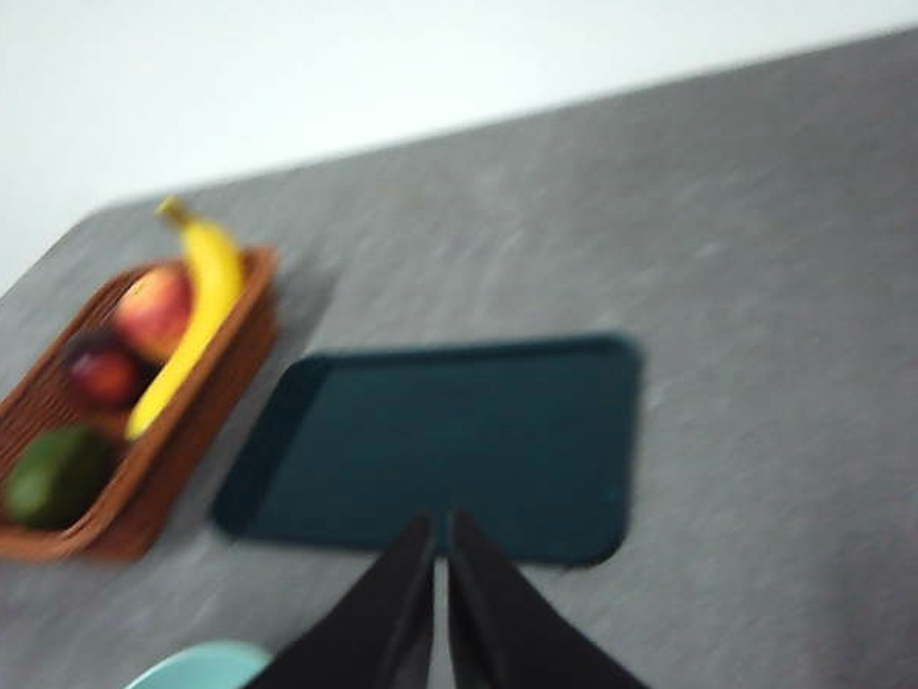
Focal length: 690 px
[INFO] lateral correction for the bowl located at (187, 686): left
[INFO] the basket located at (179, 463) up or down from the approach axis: down
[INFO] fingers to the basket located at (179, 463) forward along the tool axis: 31.9 cm
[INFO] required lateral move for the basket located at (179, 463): left
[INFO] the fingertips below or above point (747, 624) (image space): above
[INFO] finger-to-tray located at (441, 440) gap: 31.1 cm
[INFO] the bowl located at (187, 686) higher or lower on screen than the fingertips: lower
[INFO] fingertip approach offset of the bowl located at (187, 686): 14.9 cm
